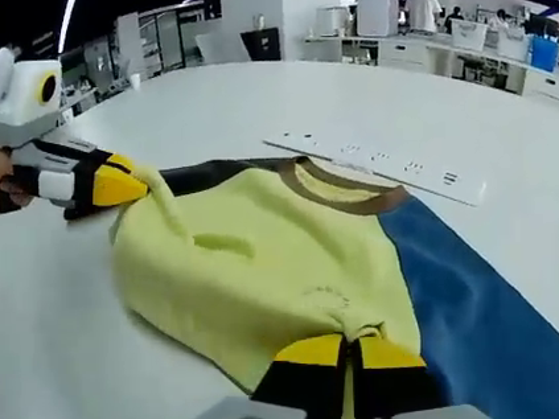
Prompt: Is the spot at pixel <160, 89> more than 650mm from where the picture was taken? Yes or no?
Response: yes

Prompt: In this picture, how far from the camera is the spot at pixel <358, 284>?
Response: 17.2cm

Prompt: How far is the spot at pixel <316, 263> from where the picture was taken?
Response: 19.5cm

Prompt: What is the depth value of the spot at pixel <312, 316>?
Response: 12.4cm

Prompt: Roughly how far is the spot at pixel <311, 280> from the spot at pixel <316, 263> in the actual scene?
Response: 1.6cm

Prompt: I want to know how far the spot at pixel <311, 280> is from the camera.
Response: 18.3cm

